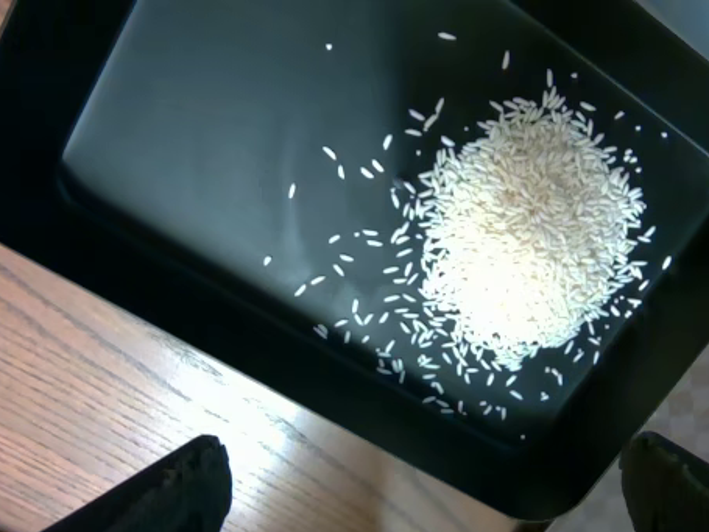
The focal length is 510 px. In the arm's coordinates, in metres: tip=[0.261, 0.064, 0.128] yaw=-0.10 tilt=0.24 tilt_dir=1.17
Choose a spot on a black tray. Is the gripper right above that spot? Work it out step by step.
Black tray: at (126, 166)
Going straight down, the gripper lands at: (399, 290)
Offset right in the picture: about -0.113 m
Offset up in the picture: about 0.053 m
Picture right, in the arm's axes = (cos(yaw), sin(yaw)) = (cos(-0.10), sin(-0.10)) = (0.995, -0.100)
Picture up, in the arm's axes = (-sin(yaw), cos(yaw)) = (0.100, 0.995)
Move = offset right * picture right + offset up * picture up = -0.113 * (0.995, -0.100) + 0.053 * (0.100, 0.995) = (-0.107, 0.064) m
New position = tip + move = (0.261, 0.064) + (-0.107, 0.064) = (0.154, 0.128) m
Length of the move = sqrt((-0.107)^2 + 0.064^2) = 0.125 m
Lined up (within 0.02 m)? 0.125 >= 0.02, so no
